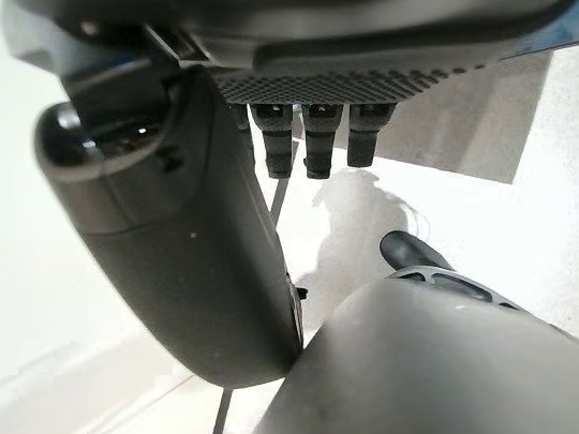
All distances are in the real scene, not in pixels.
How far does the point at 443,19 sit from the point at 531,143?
0.649m

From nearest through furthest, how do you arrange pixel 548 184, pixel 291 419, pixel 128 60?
1. pixel 128 60
2. pixel 291 419
3. pixel 548 184

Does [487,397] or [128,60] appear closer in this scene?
[128,60]

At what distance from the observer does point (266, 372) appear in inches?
3.67

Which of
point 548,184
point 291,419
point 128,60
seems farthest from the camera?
point 548,184

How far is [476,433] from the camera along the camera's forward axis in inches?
2.37

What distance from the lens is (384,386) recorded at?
0.072m

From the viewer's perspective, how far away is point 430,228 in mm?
612

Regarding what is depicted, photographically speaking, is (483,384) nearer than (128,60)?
No

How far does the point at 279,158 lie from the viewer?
0.175 m

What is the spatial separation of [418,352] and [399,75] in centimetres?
6.5

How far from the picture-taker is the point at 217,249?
0.215ft

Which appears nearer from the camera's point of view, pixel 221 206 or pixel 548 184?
pixel 221 206

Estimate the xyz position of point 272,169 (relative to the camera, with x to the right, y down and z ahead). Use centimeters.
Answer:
(-0.9, -2.6, 18.4)

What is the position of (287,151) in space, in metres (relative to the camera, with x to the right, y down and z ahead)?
(-0.001, -0.034, 0.170)

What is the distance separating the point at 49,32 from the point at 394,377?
0.092 m

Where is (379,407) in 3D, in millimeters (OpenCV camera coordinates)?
(19, 40, 66)

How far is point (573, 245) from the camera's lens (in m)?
0.536

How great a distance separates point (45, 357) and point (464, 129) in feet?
2.208

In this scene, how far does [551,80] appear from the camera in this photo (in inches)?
21.69

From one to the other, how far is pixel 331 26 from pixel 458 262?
0.634m

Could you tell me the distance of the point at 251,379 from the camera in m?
0.095

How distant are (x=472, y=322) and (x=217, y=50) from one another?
91 millimetres
